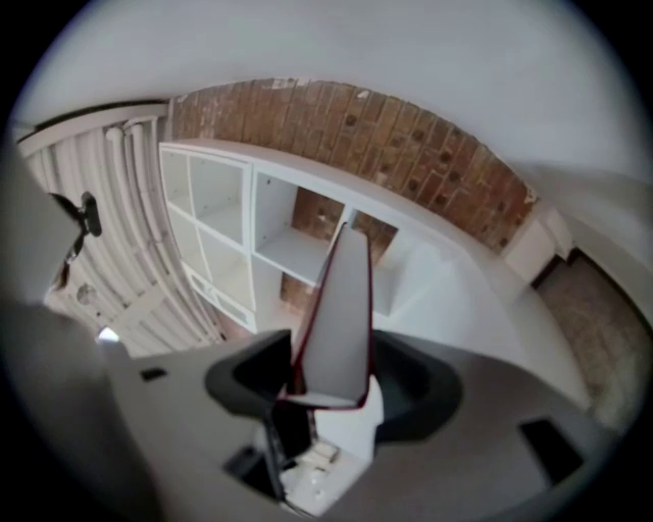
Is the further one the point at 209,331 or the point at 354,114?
the point at 209,331

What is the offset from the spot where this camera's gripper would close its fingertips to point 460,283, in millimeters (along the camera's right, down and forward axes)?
(240, -4, 115)

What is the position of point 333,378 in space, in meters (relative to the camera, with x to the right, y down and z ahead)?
(0.002, 0.067, 0.071)

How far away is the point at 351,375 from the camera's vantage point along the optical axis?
7.3 cm

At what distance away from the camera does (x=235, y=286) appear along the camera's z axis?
30.25 inches

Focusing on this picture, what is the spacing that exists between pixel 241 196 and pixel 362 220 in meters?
0.578

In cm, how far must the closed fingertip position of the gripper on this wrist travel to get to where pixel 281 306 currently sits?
113.5

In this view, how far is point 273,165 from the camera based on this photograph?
11.39 inches

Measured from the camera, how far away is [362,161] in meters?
0.486

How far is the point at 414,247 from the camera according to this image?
457 mm

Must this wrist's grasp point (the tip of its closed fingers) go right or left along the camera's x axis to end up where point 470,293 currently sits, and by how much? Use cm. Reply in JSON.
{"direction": "right", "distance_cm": 23.2}

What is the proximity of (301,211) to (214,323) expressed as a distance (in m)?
2.797

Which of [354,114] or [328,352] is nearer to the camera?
[328,352]

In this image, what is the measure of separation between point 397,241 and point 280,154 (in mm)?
490

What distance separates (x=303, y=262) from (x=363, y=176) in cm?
37.1

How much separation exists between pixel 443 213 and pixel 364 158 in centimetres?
34.8

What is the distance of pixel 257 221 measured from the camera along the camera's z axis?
1.326ft

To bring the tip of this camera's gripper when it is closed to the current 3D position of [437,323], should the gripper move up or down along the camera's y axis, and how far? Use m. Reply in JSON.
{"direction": "down", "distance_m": 0.073}

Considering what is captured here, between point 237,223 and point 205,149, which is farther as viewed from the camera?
point 237,223

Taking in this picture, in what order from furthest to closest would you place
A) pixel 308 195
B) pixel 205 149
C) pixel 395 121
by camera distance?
pixel 308 195, pixel 395 121, pixel 205 149

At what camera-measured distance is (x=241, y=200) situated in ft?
2.167

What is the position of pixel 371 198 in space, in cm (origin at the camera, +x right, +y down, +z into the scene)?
(7.9, -10.9, 27.0)

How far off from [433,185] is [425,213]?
175mm

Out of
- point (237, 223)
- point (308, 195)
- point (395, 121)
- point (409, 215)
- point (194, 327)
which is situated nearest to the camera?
point (409, 215)

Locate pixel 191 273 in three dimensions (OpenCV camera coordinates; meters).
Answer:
(-0.914, 0.114, 0.810)

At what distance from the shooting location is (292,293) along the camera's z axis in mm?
1002

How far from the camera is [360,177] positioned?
0.516m
